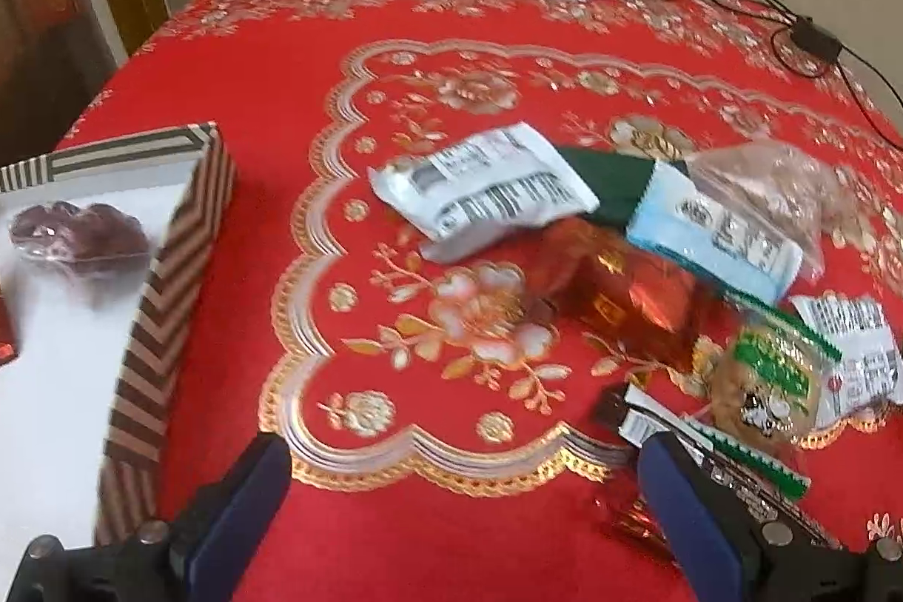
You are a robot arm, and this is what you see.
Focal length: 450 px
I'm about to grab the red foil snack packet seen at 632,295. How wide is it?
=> Width-wise, the red foil snack packet seen at 632,295 comes in at 0.036 m.
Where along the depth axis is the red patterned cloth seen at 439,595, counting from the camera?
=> The red patterned cloth seen at 439,595 lies at roughly 0.125 m from the camera.
